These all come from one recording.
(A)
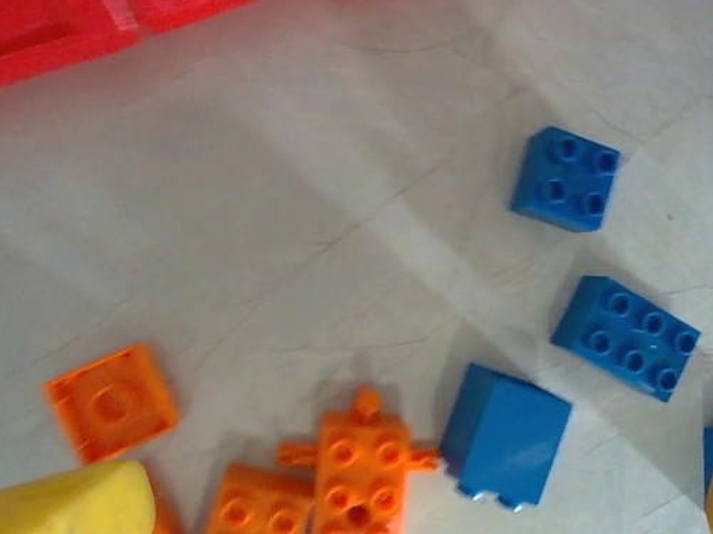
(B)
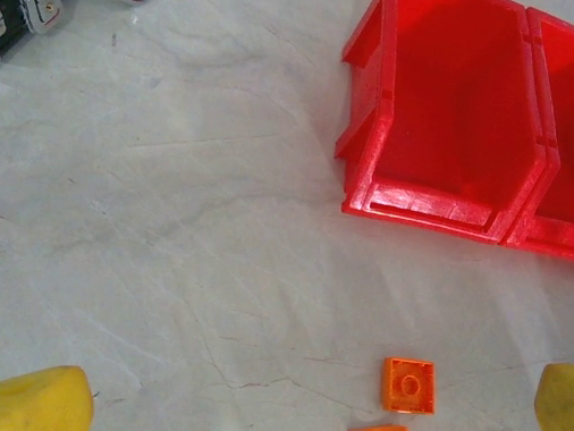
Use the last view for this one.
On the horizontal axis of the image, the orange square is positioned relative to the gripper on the right.
